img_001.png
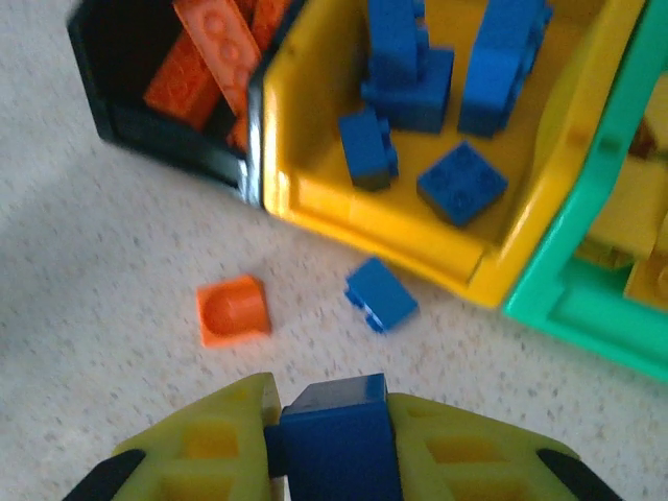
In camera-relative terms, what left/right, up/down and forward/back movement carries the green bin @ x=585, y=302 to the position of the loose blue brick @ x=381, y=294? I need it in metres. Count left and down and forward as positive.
(+0.073, +0.000, +0.033)
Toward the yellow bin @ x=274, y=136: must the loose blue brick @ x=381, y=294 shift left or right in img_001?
left
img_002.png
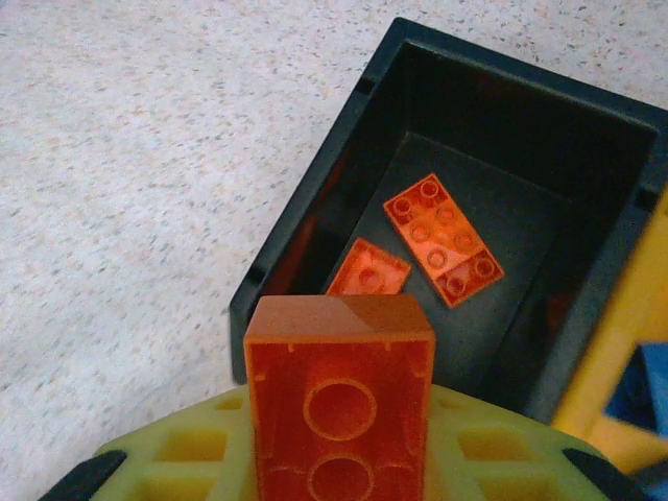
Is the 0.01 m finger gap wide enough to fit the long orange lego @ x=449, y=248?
Nope
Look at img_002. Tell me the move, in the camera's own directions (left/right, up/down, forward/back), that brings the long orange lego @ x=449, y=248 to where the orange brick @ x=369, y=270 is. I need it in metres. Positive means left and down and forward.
(+0.039, +0.012, +0.004)
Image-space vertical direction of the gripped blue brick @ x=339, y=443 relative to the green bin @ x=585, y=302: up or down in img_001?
down
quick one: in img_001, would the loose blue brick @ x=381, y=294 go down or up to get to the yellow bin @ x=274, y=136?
up
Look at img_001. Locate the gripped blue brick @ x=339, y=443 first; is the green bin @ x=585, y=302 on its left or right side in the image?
right
